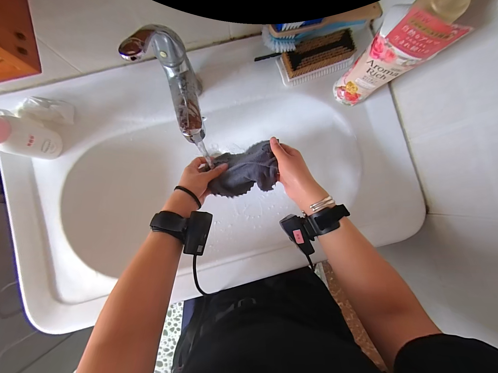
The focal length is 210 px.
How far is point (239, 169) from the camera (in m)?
0.387
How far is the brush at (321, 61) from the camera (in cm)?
43.6
